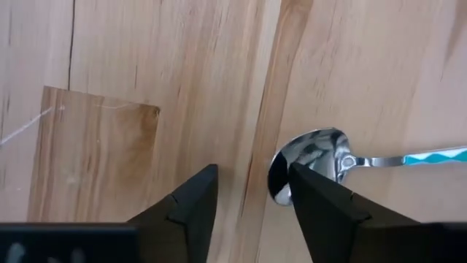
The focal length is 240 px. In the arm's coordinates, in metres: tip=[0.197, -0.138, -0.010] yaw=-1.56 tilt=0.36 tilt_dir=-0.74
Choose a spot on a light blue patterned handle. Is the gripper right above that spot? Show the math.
Light blue patterned handle: pixel (431, 155)
Where the gripper would land: (254, 173)
Offset right in the image ≈ 0.101 m
Offset up in the image ≈ 0.005 m
Image right, in the arm's axes = (cos(yaw), sin(yaw)) = (cos(-1.56), sin(-1.56)) = (0.011, -1.000)
Image up, in the arm's axes = (-sin(yaw), cos(yaw)) = (1.000, 0.011)
Move = offset right · image right + offset up · image up = 0.101 · (0.011, -1.000) + 0.005 · (1.000, 0.011) = (0.006, -0.101) m
Goal = tip + move = (0.197, -0.138) + (0.006, -0.101) = (0.203, -0.239) m
Length of the move = √(0.006² + (-0.101)²) = 0.101 m
Lined up (within 0.02 m)? 0.101 ≥ 0.02, so no
